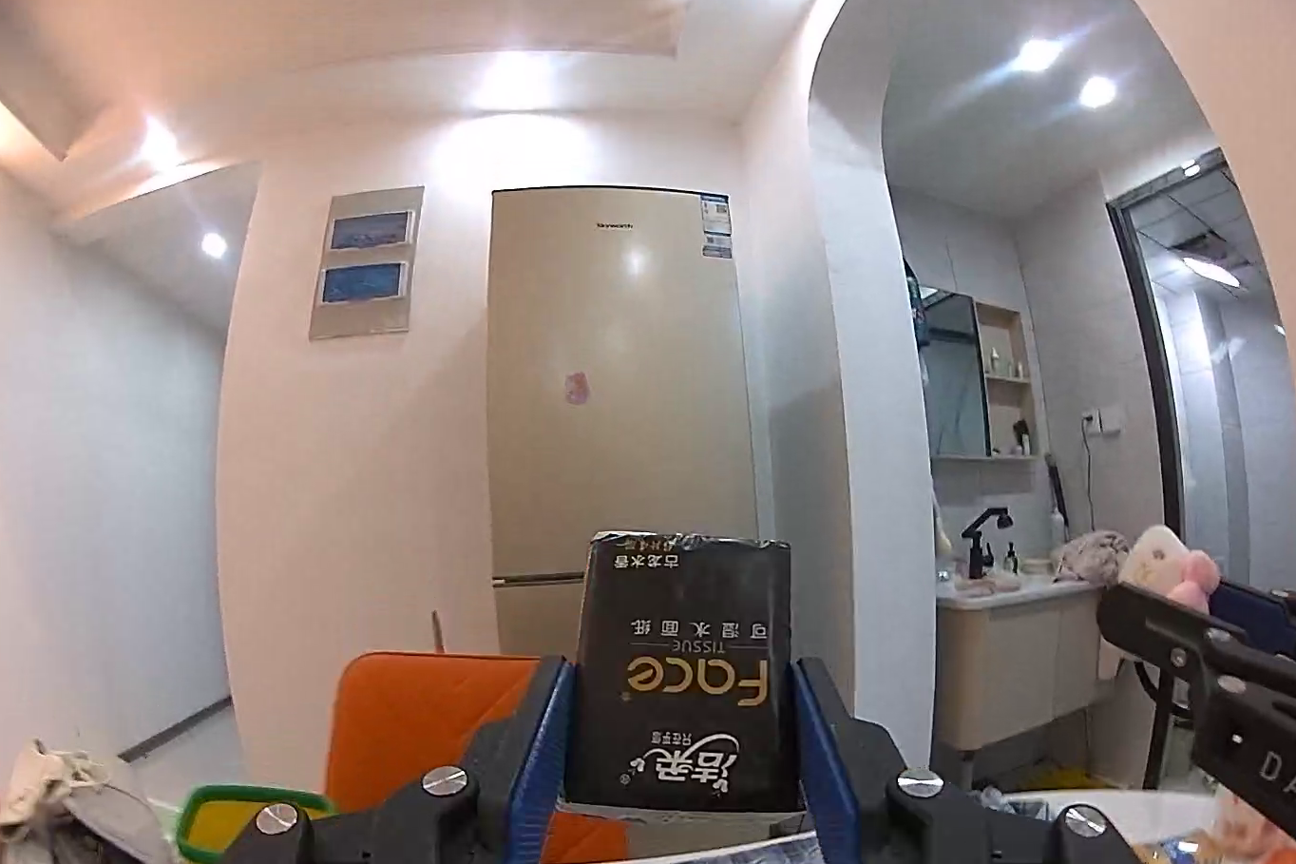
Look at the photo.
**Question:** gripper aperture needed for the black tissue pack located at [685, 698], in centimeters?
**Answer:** 4.3

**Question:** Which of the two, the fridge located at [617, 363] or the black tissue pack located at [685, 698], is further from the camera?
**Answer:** fridge

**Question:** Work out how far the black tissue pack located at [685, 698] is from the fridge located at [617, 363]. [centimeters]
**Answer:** 104.8

